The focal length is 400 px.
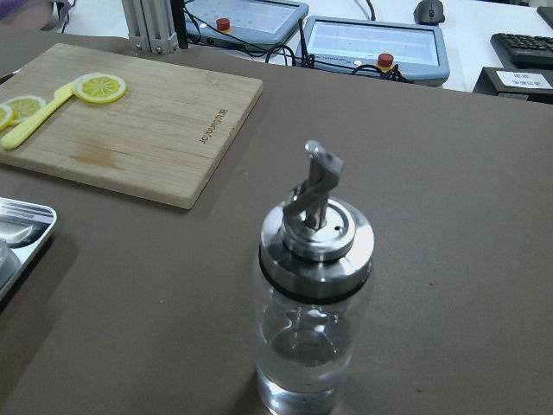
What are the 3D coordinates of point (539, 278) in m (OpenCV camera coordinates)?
(0.236, 0.065, 0.359)

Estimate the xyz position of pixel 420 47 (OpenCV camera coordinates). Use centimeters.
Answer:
(29.2, -32.4, 81.8)

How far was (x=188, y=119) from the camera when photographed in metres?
0.479

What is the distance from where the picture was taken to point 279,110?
52.6 centimetres

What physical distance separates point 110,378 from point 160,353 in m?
0.038

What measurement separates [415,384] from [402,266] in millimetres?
104

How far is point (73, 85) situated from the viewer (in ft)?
1.660

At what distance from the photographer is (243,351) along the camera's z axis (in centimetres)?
30.6

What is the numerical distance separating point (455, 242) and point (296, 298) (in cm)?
27.0

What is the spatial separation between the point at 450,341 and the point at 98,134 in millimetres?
413

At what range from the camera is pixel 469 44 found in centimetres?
90.2

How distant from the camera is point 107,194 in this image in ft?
1.362

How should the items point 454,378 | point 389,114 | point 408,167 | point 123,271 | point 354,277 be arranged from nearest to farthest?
point 354,277 → point 454,378 → point 123,271 → point 408,167 → point 389,114

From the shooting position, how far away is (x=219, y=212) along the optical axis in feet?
1.319

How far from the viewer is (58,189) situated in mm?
417

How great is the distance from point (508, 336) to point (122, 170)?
0.387 metres

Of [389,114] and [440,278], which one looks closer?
[440,278]

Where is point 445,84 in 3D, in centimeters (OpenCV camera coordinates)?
(32.7, -23.8, 77.9)

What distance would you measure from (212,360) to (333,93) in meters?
0.396

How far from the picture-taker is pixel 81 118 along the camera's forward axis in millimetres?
475

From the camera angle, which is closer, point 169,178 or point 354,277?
point 354,277

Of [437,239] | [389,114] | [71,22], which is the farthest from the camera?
[71,22]

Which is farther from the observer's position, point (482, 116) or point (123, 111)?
point (482, 116)
